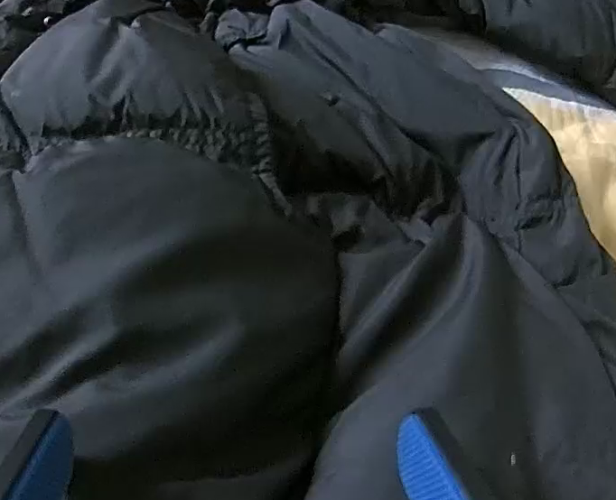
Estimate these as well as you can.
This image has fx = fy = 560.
Is pixel (x=101, y=83) less than 5.8 inches out from the lens? no
How far does the coat at (x=109, y=293) lie from the point of view of this shot? 5.7 inches
Quick one: pixel (x=334, y=20) or pixel (x=444, y=354), which is farther out from the camera? pixel (x=334, y=20)
what depth is pixel (x=147, y=358) at 5.6 inches
Range to pixel (x=73, y=151)? 7.0 inches
